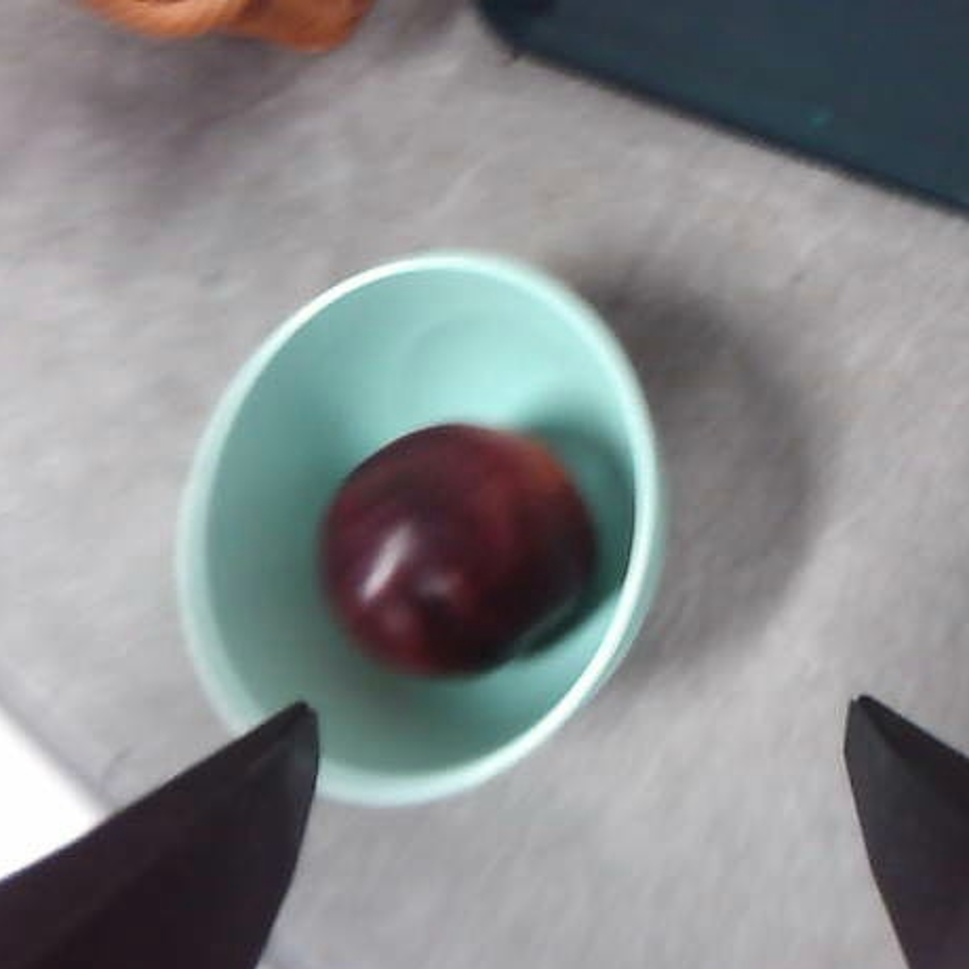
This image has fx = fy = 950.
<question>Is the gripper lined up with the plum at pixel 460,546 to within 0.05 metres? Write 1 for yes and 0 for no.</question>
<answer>1</answer>
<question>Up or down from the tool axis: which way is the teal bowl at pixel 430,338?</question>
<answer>You'd move up.</answer>
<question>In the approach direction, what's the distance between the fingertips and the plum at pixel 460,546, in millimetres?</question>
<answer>Approximately 84 millimetres.</answer>
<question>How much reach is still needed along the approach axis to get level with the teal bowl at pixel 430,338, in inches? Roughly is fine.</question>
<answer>6 inches ahead.</answer>
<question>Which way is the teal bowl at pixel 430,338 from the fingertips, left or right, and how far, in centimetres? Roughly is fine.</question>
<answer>Should be 4 centimetres to the left.</answer>
